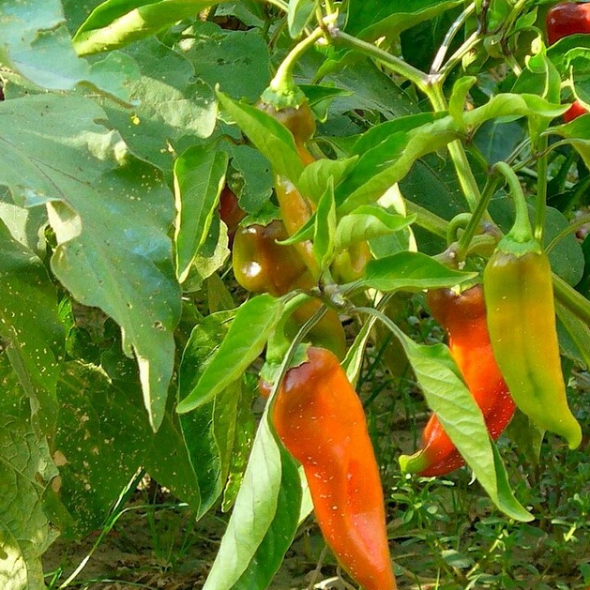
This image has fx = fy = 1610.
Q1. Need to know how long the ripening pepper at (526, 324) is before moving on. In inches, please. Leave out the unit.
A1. 5.0

